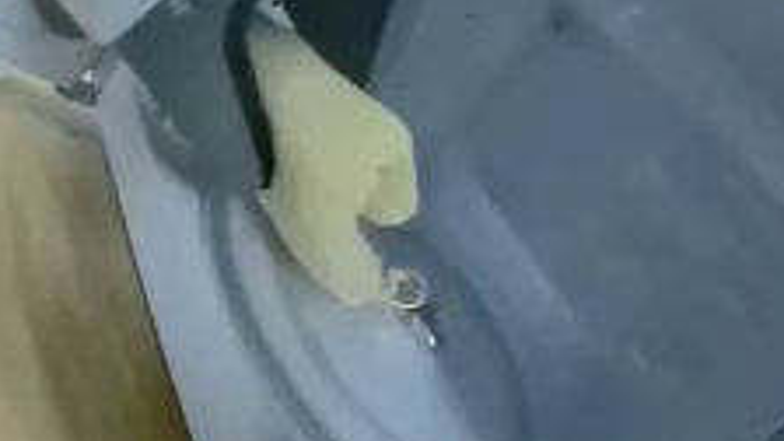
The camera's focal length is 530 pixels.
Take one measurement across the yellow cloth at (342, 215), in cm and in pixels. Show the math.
Physical size ≈ 8.3 cm
Endpoints: (329, 69), (351, 306)
Size in pixels = √((351 − 329)² + (306 − 69)²) = 238 px
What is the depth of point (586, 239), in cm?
34.9
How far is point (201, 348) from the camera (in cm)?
15.8
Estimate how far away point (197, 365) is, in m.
0.16
